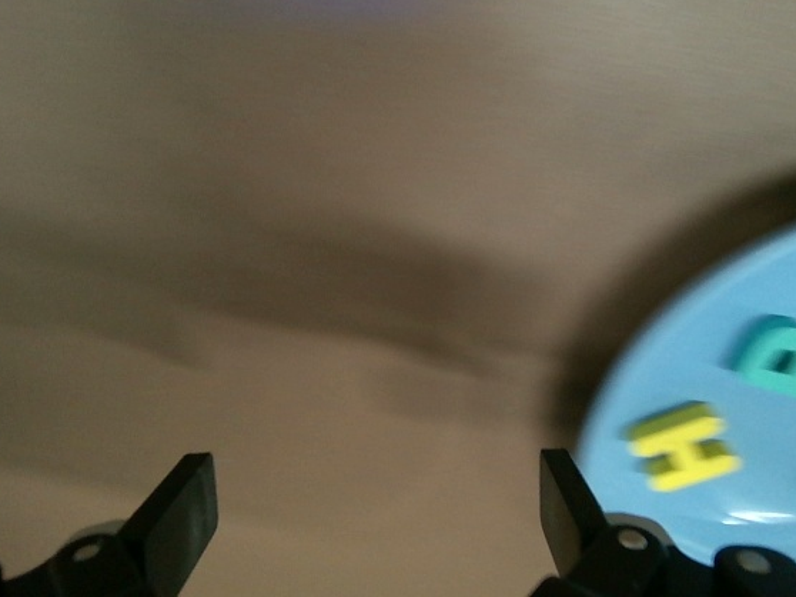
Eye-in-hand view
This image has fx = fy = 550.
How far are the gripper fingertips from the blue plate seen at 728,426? ~5.2 inches
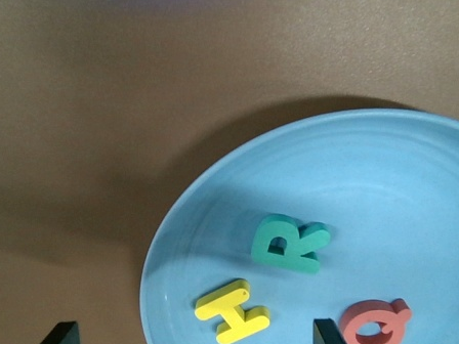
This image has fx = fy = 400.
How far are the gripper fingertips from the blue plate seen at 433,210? ~4.8 inches
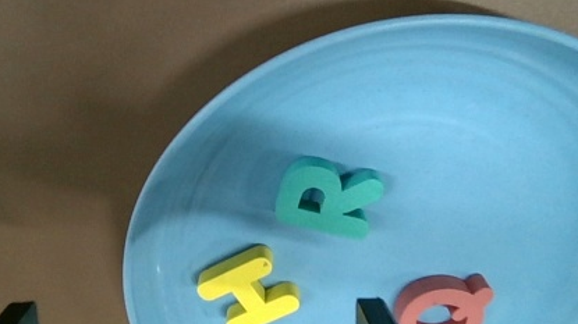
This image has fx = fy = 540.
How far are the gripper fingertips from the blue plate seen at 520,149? ~4.7 inches
